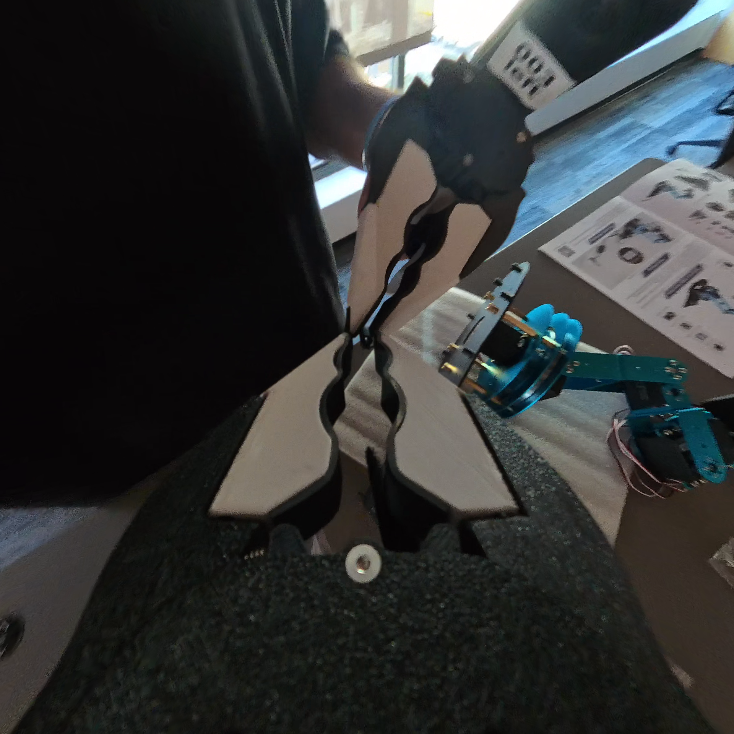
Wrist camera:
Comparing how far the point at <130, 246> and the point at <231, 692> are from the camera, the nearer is the point at <231, 692>.
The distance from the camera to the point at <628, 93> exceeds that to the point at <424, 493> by 2709 mm.
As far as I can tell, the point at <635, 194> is 532 mm from the camera.
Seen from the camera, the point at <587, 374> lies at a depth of 291 mm.
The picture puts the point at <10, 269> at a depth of 180 mm.
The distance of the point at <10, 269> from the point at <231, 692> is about 257 mm.
